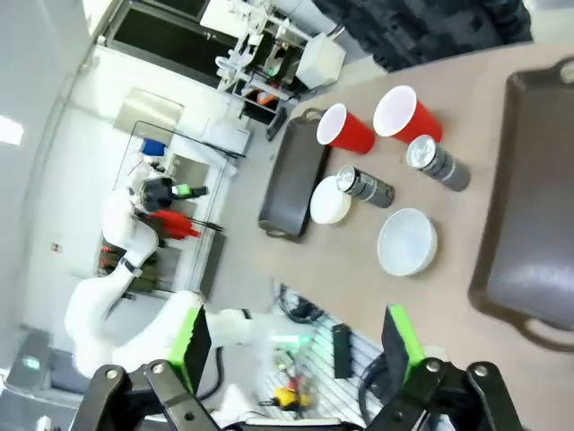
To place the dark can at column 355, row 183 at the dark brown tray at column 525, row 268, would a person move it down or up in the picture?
down
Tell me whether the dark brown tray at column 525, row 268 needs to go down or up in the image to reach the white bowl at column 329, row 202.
up
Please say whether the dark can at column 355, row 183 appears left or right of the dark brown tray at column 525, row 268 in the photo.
left
